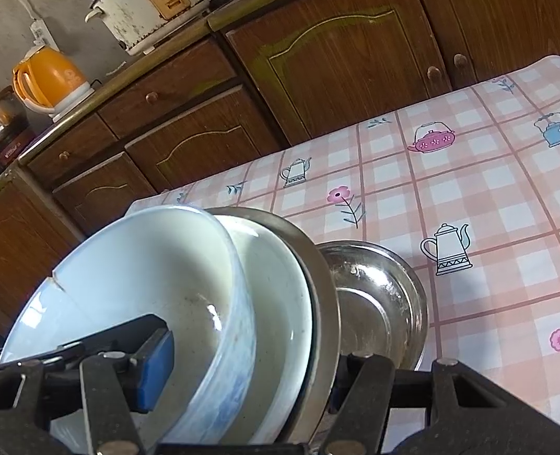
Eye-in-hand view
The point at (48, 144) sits 947 millimeters from the camera.
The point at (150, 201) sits 782 millimeters from the camera.
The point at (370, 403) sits 73 millimeters from the camera.
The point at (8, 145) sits 1095 millimeters from the camera.
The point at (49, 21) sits 1144 millimeters from the camera.
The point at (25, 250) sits 1076 millimeters from the camera.
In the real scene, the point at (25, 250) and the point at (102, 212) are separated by 313 millimeters, point to point.
